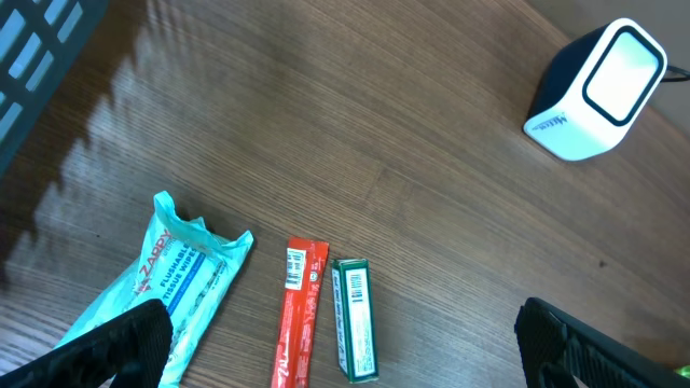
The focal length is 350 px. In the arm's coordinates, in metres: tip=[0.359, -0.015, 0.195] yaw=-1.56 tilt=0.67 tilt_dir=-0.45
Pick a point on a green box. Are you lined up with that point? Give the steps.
Green box: pixel (358, 357)
Going straight down, the gripper lands at: (261, 266)
Gap right in the picture: about 0.073 m
Gap up in the picture: about -0.069 m
Picture right, in the arm's axes = (cos(yaw), sin(yaw)) = (cos(-1.56), sin(-1.56)) = (0.011, -1.000)
Picture up, in the arm's axes = (-sin(yaw), cos(yaw)) = (1.000, 0.011)
Move = gap right * picture right + gap up * picture up = 0.073 * (0.011, -1.000) + (-0.069) * (1.000, 0.011) = (-0.068, -0.074) m
Goal = tip + move = (0.359, -0.015) + (-0.068, -0.074) = (0.291, -0.089) m
Length of the move = sqrt((-0.068)^2 + (-0.074)^2) = 0.100 m
Lined up (within 0.02 m)? 0.100 >= 0.02, so no
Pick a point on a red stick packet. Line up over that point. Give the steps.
Red stick packet: pixel (307, 252)
Going straight down, the gripper lands at: (261, 266)
Gap right in the picture: about 0.037 m
Gap up in the picture: about 0.012 m
Picture right, in the arm's axes = (cos(yaw), sin(yaw)) = (cos(-1.56), sin(-1.56)) = (0.011, -1.000)
Picture up, in the arm's axes = (-sin(yaw), cos(yaw)) = (1.000, 0.011)
Move = gap right * picture right + gap up * picture up = 0.037 * (0.011, -1.000) + 0.012 * (1.000, 0.011) = (0.012, -0.037) m
Goal = tip + move = (0.359, -0.015) + (0.012, -0.037) = (0.371, -0.052) m
Length of the move = sqrt(0.012^2 + (-0.037)^2) = 0.039 m
Lined up to begin with (within 0.02 m)? 0.039 >= 0.02, so no
